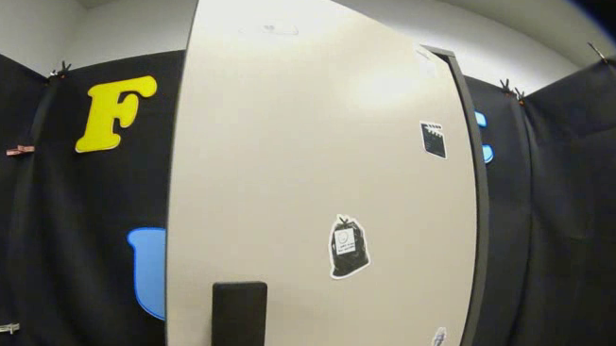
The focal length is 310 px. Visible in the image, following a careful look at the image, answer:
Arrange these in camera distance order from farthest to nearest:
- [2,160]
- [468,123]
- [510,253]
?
[510,253] > [2,160] > [468,123]

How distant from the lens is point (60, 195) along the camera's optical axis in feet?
2.296

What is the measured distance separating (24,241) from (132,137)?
493 millimetres

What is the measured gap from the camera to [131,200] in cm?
72.2

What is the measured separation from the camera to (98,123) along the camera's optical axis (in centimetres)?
78.1

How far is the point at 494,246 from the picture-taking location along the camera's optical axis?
0.815 metres

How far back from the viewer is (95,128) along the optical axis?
775mm

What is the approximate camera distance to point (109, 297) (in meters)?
0.634

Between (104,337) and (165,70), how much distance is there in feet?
3.048

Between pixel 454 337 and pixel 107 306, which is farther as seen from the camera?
pixel 107 306

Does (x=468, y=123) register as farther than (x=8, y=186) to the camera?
No

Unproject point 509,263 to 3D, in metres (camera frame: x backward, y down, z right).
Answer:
(-0.797, 0.263, 0.660)

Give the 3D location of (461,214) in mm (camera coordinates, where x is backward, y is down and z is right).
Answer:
(-288, 37, 158)

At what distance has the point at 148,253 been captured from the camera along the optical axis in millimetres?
676

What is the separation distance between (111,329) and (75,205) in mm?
432

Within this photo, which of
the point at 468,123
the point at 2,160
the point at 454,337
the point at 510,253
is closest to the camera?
the point at 454,337

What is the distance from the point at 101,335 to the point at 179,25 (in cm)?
120.2

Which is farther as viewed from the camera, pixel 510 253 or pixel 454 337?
pixel 510 253

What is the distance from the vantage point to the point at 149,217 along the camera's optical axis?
28.06 inches

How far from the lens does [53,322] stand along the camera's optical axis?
568 mm

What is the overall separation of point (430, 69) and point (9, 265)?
1094 mm

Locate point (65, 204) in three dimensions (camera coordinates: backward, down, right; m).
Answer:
(-0.697, 0.059, -0.692)

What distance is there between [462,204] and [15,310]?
109.3 centimetres
